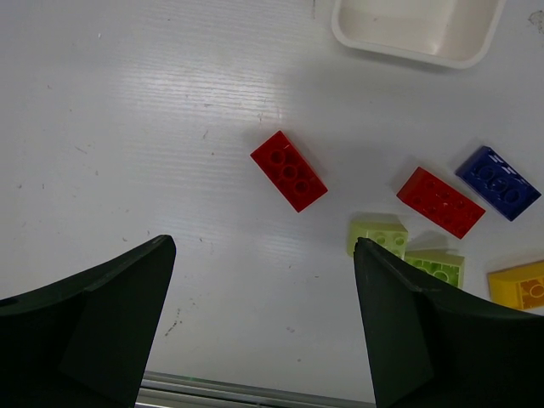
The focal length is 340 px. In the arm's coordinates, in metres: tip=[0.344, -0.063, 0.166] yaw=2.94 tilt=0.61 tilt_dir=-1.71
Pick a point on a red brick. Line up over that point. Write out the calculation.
Red brick: at (288, 170)
Spot straight below the gripper: (272, 184)
Offset right in the picture ≈ 0.012 m
Offset up in the picture ≈ 0.012 m
Picture right, in the arm's axes = (cos(yaw), sin(yaw)) = (cos(2.94), sin(2.94)) = (-0.980, 0.200)
Picture up, in the arm's axes = (-sin(yaw), cos(yaw)) = (-0.200, -0.980)
Move = offset right × picture right + offset up × picture up = 0.012 × (-0.980, 0.200) + 0.012 × (-0.200, -0.980) = (-0.014, -0.009) m
New position = tip + move = (0.344, -0.063) + (-0.014, -0.009) = (0.330, -0.072) m
Length of the move = √((-0.014)² + (-0.009)²) = 0.017 m
Lined up to begin with (within 0.02 m)? 0.017 < 0.02, so yes
